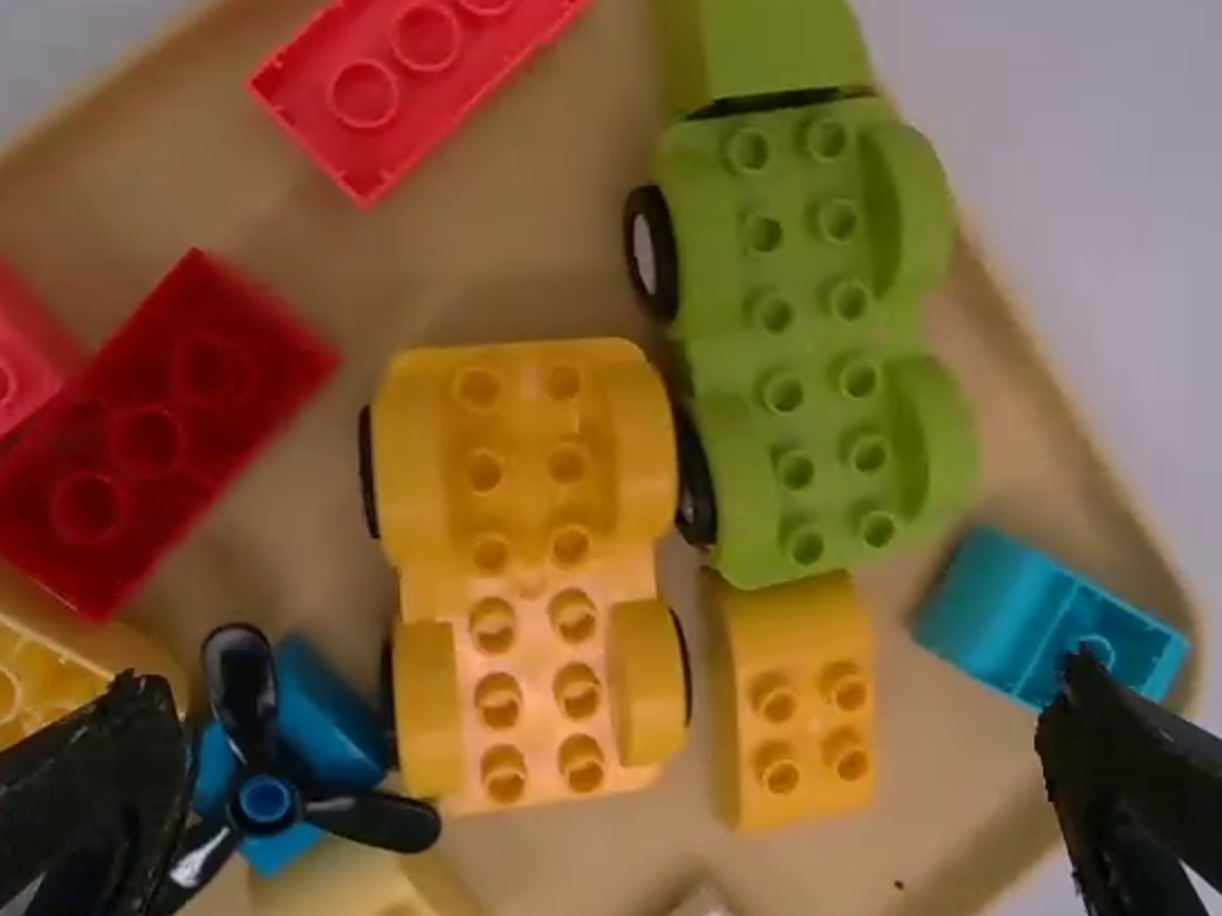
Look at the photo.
### I'd like the distance from the camera to the blue block at x=1008, y=611.
a: 146 cm b: 75 cm c: 39 cm d: 20 cm
d

### The yellow block at x=789, y=644, length end to end?
a: 5 cm b: 11 cm
a

### Does the yellow block at x=789, y=644 measure wider than 2 cm across?
a: No b: Yes
b

### Along the viewing direction, how far away is the green block at x=753, y=14?
a: 16 cm b: 12 cm c: 8 cm d: 23 cm
a

### Length of the straight line joining the green block at x=753, y=14 and the blue block at x=1008, y=611?
a: 24 cm b: 14 cm
b

### What is the distance between the camera and the yellow block at x=789, y=644?
a: 28 cm b: 13 cm c: 40 cm d: 19 cm
d

